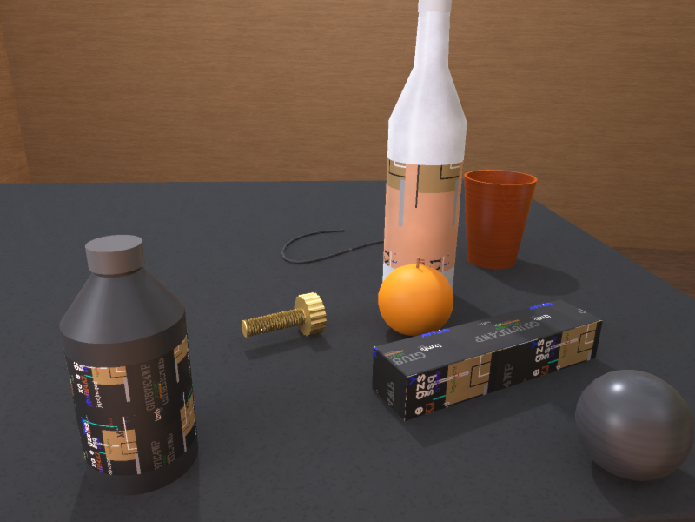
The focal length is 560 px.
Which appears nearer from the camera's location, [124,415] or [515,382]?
[124,415]

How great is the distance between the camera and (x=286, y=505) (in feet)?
1.09

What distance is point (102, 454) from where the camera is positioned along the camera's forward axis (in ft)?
1.07

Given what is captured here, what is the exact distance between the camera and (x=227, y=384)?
44.8 centimetres

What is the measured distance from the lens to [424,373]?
1.311ft

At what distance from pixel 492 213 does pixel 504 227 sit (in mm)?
23

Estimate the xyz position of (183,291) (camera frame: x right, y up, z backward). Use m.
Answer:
(-0.180, -0.033, -0.619)

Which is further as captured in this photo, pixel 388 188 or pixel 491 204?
pixel 491 204

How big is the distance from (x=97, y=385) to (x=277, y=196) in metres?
0.73

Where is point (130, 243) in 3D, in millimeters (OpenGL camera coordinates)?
(-122, 10, -317)

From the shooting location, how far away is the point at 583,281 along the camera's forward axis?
0.66 metres

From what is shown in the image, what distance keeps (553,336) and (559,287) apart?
0.667ft

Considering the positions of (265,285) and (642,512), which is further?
(265,285)

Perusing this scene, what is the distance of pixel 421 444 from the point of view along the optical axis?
0.38 m

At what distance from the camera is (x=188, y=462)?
357 mm

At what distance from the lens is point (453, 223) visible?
1.850 ft

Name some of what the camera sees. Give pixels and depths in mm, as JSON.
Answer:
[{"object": "bolt", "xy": [301, 316], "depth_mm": 514}, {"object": "bottle", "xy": [129, 372], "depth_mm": 309}, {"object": "cup", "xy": [496, 216], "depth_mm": 662}]

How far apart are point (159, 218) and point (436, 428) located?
2.042 feet
